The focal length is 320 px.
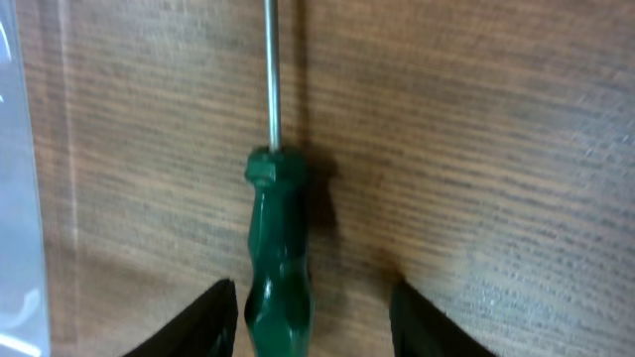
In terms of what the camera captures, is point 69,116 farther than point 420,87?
Yes

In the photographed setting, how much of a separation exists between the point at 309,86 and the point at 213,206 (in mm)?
46

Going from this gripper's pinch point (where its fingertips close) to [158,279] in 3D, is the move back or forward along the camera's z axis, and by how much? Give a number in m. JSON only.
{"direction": "forward", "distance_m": 0.018}

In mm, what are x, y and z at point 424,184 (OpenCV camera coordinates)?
(28, 2, 83)

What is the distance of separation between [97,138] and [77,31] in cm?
3.0

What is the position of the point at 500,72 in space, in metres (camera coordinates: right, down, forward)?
(0.041, -0.023, 0.071)

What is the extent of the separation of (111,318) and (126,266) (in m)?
0.03

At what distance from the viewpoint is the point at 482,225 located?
0.08 metres

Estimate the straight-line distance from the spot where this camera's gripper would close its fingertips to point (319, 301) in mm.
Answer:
9

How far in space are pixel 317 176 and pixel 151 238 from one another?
6.2 cm

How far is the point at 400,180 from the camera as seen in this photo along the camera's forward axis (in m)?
0.08

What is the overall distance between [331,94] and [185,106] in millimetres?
41

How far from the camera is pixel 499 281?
0.09 metres

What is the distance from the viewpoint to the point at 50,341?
13.7 centimetres

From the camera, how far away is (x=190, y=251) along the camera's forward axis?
0.10 metres

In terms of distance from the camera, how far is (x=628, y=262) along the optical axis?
0.08m

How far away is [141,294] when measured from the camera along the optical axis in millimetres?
116

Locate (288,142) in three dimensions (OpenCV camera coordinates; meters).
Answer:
(-0.007, -0.009, 0.086)

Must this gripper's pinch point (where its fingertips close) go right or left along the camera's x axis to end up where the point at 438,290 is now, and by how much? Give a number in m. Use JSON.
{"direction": "right", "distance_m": 0.036}

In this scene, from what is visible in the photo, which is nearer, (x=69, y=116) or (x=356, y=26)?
(x=356, y=26)

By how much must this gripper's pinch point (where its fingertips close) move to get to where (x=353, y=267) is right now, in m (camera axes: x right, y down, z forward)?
(0.012, -0.008, 0.000)

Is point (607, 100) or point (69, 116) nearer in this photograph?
point (607, 100)

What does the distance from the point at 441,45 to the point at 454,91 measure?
0.01m

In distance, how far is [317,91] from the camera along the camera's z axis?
8.0cm

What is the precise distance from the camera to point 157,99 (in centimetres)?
8.9
